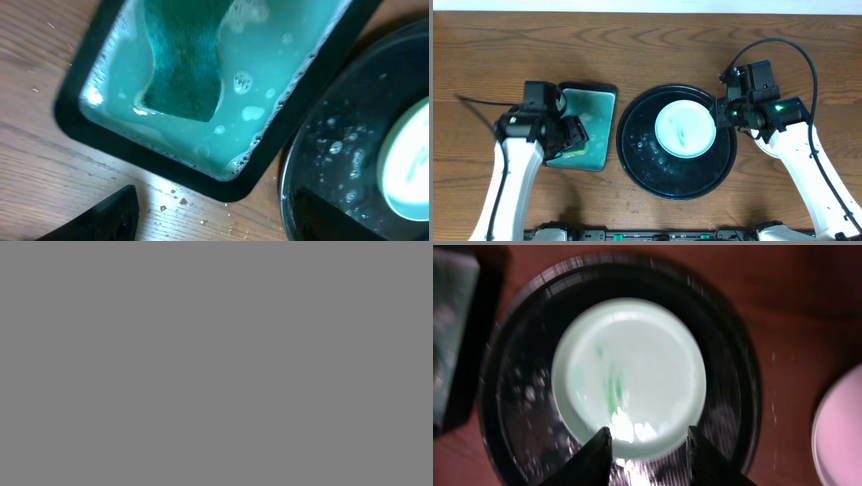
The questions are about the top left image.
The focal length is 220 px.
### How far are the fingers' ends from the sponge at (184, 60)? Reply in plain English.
My estimate: 5 inches.

